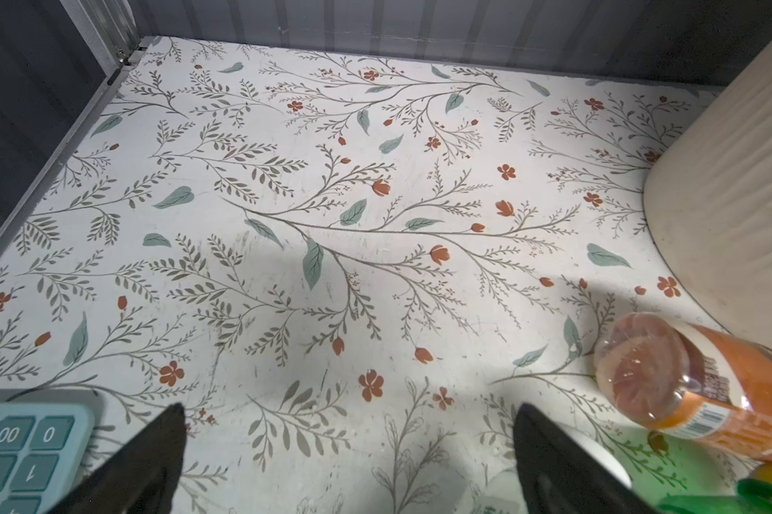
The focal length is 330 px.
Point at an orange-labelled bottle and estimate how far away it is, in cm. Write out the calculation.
Location: (698, 384)
Opposite edges: (696, 440), (726, 334)
Apparent span = √((726 - 696)² + (440 - 334)²) = 110 px
Real span ≈ 5.3 cm
Distance from the camera = focal length × real span / apparent span = 330 × 5.3 / 110 = 15.9 cm
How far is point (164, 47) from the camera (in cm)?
37.9
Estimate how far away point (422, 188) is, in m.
0.288
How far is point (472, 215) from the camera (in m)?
0.275
